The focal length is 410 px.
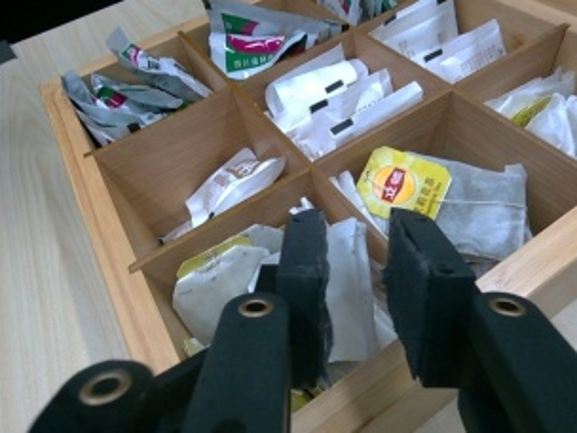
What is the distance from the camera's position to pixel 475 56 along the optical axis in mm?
200

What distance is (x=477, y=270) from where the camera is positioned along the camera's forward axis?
142mm

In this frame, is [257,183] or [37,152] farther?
[37,152]

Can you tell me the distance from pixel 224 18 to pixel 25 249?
0.595 ft

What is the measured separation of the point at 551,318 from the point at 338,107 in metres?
0.132

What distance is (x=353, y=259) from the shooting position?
0.096m

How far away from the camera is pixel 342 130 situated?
0.159m

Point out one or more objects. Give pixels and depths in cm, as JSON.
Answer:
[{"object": "yellow tag", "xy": [405, 183], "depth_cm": 15.4}, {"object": "white tea bag", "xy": [350, 280], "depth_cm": 9.8}]

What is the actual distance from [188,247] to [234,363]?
0.301ft

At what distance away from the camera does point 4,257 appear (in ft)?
0.850

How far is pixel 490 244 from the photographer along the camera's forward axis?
0.456ft

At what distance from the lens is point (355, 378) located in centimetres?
10.3

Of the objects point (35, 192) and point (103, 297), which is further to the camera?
point (35, 192)

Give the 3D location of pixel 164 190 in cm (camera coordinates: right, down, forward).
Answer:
(-6.1, -1.3, 20.9)

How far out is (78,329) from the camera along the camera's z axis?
218mm

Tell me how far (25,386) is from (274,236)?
0.149 metres

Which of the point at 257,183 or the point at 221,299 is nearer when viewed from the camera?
the point at 221,299

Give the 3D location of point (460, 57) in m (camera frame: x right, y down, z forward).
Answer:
(0.085, -0.079, 0.197)
